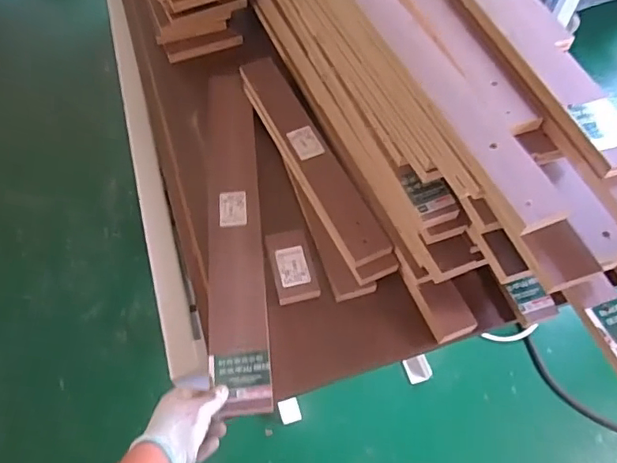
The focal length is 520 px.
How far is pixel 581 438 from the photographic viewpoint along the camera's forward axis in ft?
4.616

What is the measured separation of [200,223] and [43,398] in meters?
0.994

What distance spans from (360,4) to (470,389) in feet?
3.798

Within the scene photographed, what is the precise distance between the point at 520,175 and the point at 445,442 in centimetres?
108.7

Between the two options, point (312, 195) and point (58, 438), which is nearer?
point (312, 195)

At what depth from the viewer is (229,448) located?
1.336 meters

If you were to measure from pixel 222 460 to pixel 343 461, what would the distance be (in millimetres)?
314

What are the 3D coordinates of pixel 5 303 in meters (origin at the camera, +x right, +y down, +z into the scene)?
(-0.896, 0.212, 1.488)

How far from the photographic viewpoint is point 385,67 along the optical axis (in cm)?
61.8

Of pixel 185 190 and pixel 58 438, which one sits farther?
pixel 58 438

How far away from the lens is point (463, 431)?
4.588 feet

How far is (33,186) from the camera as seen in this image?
159.7 cm

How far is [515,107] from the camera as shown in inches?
22.98

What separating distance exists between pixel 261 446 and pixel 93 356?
554mm

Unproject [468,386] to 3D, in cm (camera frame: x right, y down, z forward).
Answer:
(44.5, 43.2, 145.5)

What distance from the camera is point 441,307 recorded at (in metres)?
0.694

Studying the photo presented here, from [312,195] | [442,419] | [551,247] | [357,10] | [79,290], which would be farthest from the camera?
[79,290]

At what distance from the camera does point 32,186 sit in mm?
1596

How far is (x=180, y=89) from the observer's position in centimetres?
95.7

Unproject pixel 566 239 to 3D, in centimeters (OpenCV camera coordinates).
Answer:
(26.4, 0.9, 54.0)

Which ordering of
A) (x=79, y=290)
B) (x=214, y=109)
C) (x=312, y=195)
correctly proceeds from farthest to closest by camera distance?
1. (x=79, y=290)
2. (x=214, y=109)
3. (x=312, y=195)

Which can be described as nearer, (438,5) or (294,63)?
(438,5)

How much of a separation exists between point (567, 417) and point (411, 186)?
3.720ft
